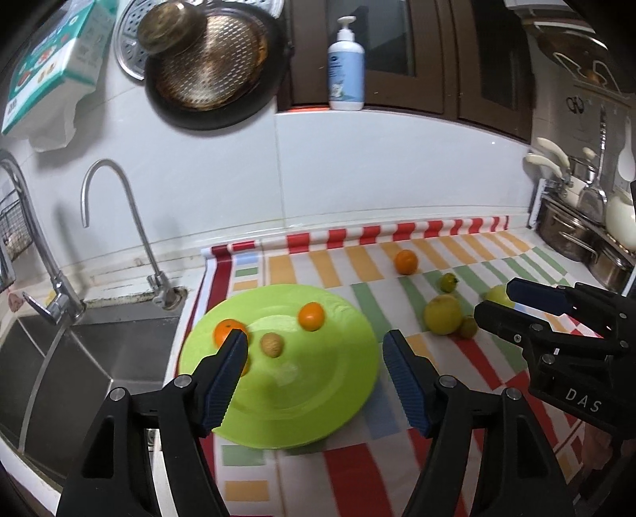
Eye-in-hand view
[request] Which of the spot at pixel (305, 391) or the spot at pixel (349, 419) is the shorter distance from the camera? Use a full sentence.
[reply] Of the spot at pixel (305, 391) and the spot at pixel (349, 419), the shallower in depth is the spot at pixel (349, 419).
[request] Of the spot at pixel (434, 97) and the spot at pixel (191, 119), which has the smaller depth? Use a full sentence.
[reply] Between the spot at pixel (434, 97) and the spot at pixel (191, 119), the one that comes first in depth is the spot at pixel (191, 119).
[request] For the spot at pixel (198, 465) and the spot at pixel (404, 419), whose distance to the camera is larger? Use a full sentence.
[reply] From the camera's viewpoint, the farther of the spot at pixel (198, 465) and the spot at pixel (404, 419) is the spot at pixel (404, 419).
[request] is the spot at pixel (269, 295) closer than 80 centimeters to the camera
Write 1 for yes and 0 for no.
[reply] 1
[request] how far away is the spot at pixel (305, 391) from the spot at pixel (198, 465)
Use a full sentence.
[reply] The spot at pixel (305, 391) lies at a distance from the spot at pixel (198, 465) of about 19.6 centimeters.
